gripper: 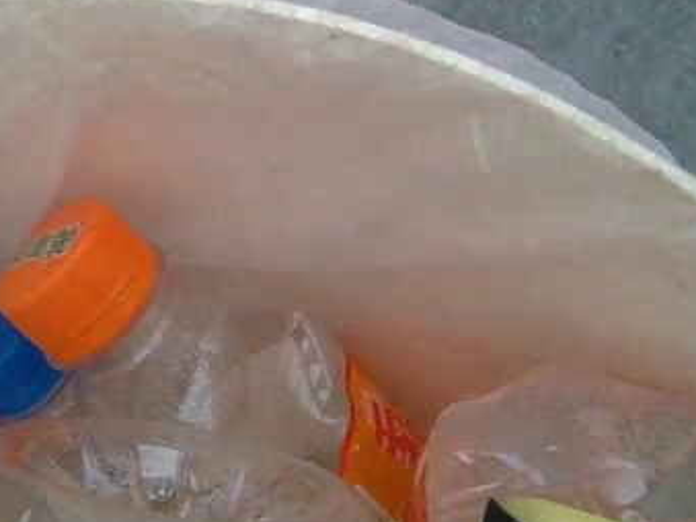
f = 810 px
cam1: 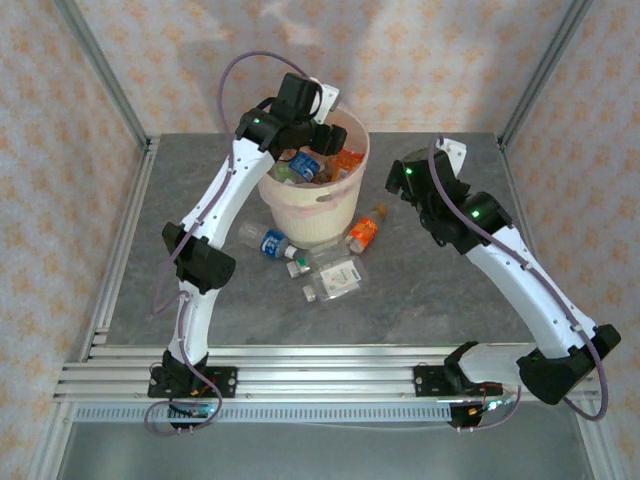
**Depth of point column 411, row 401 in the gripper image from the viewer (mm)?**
roughly 194 mm

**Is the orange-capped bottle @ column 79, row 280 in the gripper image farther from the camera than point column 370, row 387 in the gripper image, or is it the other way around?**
point column 370, row 387 in the gripper image

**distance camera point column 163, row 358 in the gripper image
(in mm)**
roughly 155 mm

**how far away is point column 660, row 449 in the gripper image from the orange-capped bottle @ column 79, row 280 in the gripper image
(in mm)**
roughly 99 mm

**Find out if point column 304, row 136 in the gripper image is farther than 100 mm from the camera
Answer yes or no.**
yes

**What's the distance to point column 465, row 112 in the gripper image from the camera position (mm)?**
roughly 128 mm

